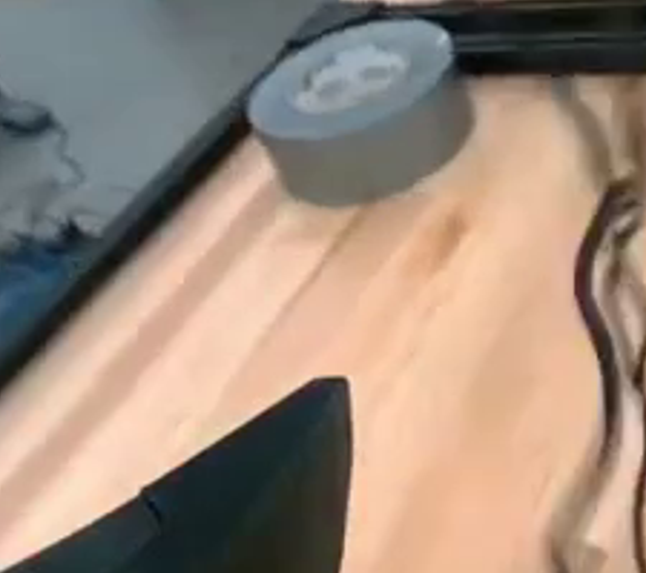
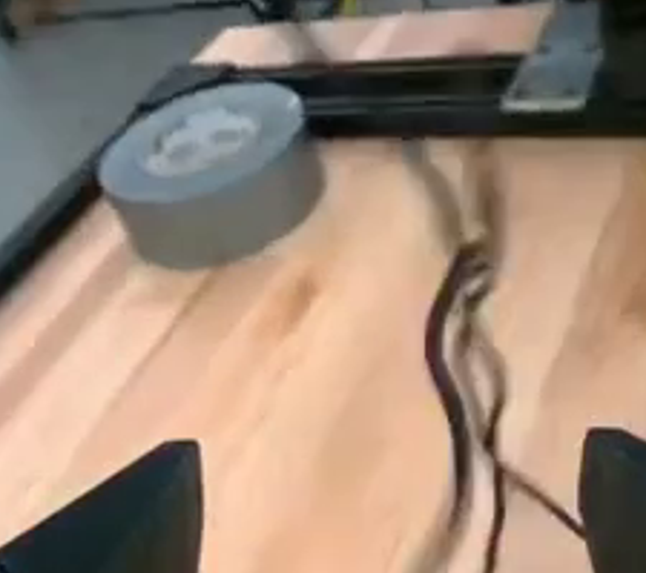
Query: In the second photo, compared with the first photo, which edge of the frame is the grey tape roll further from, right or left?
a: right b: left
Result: a
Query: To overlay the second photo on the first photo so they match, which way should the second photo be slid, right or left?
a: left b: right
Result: b
